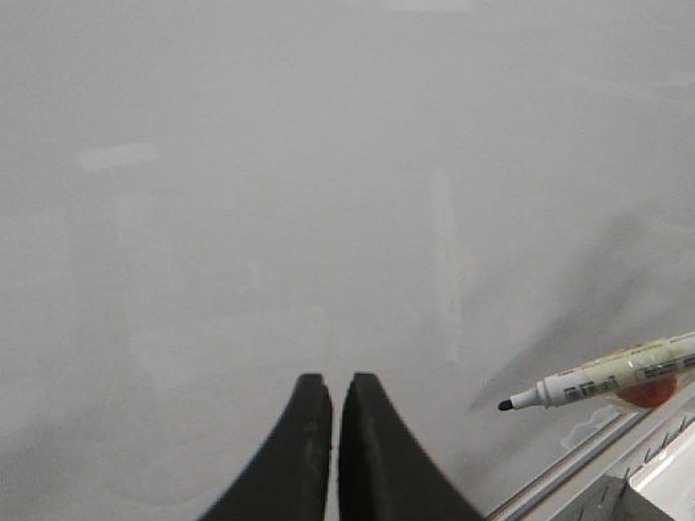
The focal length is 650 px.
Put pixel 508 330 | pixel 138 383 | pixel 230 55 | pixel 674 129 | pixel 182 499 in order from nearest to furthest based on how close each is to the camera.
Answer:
pixel 230 55, pixel 138 383, pixel 182 499, pixel 508 330, pixel 674 129

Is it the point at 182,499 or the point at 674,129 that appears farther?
the point at 674,129

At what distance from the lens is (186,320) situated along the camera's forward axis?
0.198 m

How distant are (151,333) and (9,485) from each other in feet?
0.177

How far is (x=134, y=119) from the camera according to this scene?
16.4 cm

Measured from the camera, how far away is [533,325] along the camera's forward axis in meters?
0.355

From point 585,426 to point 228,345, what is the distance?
13.73 inches

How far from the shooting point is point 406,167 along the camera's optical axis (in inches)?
9.46

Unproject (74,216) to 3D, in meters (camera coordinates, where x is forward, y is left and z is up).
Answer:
(0.164, 0.068, 0.011)

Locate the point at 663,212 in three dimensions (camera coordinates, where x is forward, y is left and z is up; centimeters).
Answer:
(42.4, -20.3, 3.1)

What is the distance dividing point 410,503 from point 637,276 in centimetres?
39.9

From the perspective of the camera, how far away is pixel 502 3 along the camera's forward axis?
244mm

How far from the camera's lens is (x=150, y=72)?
0.163 m

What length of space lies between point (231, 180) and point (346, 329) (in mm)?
85

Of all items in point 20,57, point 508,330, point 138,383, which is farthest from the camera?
point 508,330

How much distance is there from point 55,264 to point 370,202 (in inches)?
4.30

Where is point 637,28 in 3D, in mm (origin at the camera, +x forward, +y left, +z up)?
(318, -141, 113)

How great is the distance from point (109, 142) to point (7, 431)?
0.081 m

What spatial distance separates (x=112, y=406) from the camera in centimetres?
19.3

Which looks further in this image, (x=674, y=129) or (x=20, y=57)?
(x=674, y=129)

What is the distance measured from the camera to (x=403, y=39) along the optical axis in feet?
0.710

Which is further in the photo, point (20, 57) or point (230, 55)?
point (230, 55)

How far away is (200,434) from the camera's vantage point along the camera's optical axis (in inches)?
8.64
